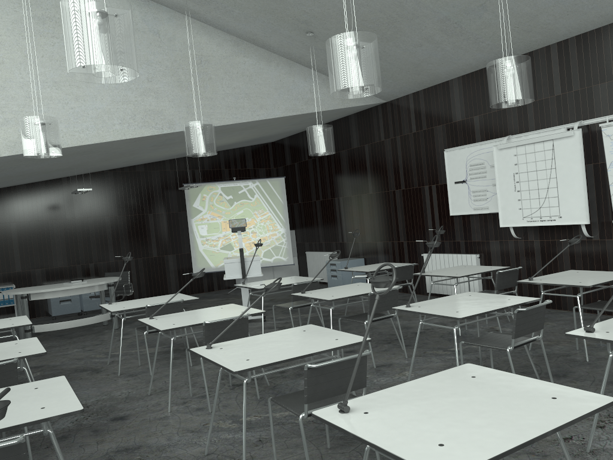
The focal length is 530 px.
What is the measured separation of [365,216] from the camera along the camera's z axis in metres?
9.71

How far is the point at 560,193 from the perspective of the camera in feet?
20.4

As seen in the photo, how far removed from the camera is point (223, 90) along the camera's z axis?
7.40 metres

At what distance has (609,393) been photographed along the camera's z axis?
3.76m

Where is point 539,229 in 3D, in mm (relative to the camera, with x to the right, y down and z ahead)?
(2966, -11, 6752)

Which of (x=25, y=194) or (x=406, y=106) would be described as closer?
(x=406, y=106)

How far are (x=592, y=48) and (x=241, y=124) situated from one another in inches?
180

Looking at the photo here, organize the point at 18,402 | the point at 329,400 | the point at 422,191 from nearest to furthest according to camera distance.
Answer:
the point at 18,402 → the point at 329,400 → the point at 422,191

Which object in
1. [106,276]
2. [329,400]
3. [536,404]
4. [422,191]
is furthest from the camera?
[106,276]

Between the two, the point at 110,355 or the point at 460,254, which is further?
the point at 460,254

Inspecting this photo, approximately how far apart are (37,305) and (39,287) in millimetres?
2432

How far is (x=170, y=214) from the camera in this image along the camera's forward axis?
1100 cm

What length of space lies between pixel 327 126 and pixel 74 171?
496 cm

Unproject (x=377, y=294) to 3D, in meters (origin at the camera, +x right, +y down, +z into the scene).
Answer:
(0.28, 0.26, 2.11)

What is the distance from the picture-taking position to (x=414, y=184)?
337 inches

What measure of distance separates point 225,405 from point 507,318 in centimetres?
365

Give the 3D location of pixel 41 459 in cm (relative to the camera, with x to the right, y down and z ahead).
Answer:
(-172, 149, 344)

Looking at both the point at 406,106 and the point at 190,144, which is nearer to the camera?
the point at 190,144

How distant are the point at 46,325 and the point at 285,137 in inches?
256

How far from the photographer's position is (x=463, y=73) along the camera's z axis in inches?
297

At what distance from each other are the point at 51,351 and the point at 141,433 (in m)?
3.59

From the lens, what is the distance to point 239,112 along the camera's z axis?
7503 mm

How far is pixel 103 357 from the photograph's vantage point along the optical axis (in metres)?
6.11
